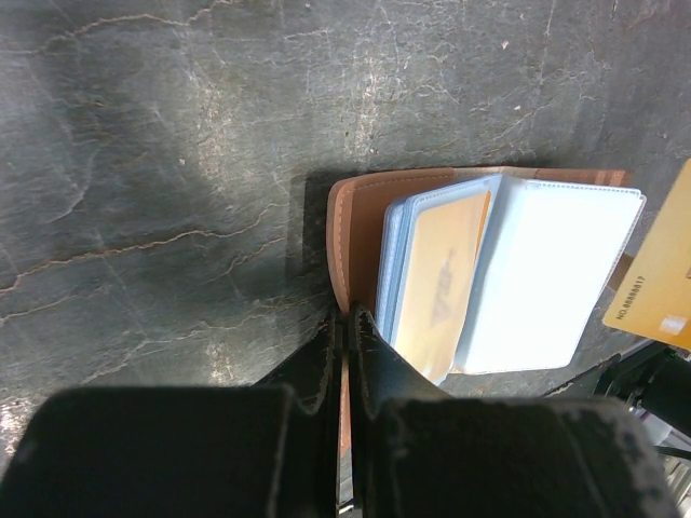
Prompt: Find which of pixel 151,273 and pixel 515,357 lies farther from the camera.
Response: Pixel 515,357.

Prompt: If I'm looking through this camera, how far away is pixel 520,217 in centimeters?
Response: 16.9 centimetres.

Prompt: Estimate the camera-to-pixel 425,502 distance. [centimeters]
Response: 2.8 centimetres.

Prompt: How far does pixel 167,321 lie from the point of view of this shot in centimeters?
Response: 12.1 centimetres.

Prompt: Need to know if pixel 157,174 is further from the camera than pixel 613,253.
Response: No.

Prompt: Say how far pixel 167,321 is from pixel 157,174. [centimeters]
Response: 4.3 centimetres.

